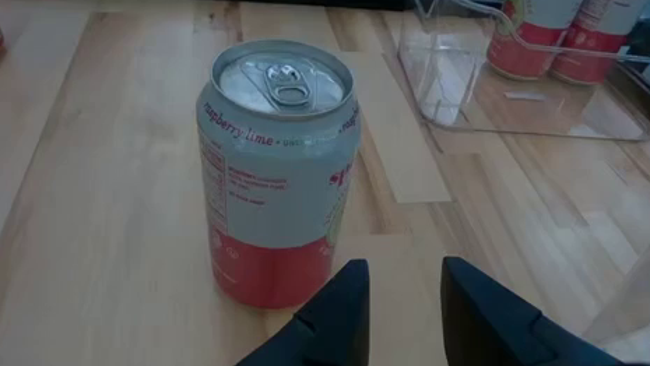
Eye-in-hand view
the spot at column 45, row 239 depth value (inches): 10.2
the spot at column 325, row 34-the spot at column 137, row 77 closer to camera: spot at column 137, row 77
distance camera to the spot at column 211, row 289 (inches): 9.7
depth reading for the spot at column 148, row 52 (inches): 16.2
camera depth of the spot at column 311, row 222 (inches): 7.6
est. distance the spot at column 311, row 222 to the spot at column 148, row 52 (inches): 11.6
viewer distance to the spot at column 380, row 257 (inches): 10.8
